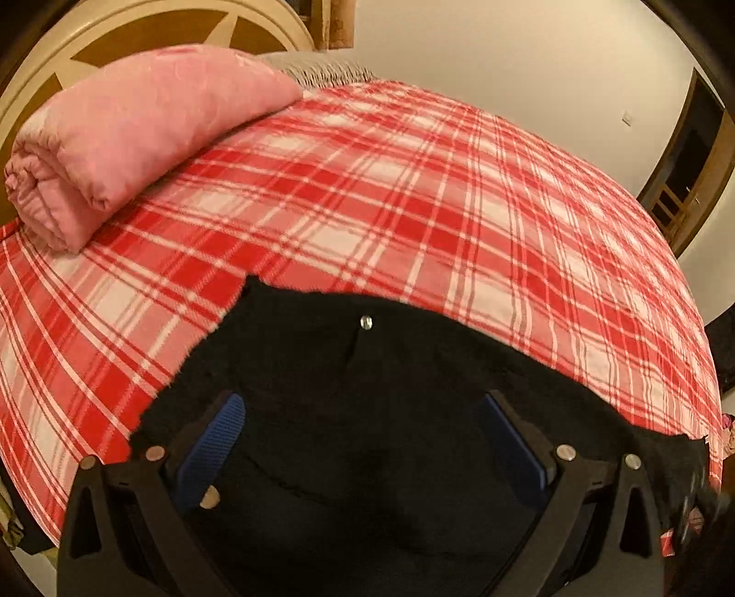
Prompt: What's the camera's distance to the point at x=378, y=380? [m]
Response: about 0.183 meters

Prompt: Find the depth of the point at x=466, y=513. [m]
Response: about 0.134 meters

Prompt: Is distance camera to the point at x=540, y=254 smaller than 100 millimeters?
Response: no

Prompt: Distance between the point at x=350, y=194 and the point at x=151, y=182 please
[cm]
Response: about 27.3 centimeters

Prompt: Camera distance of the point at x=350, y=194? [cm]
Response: about 32.6 centimeters

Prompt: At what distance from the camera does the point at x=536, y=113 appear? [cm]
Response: about 118.5 centimeters

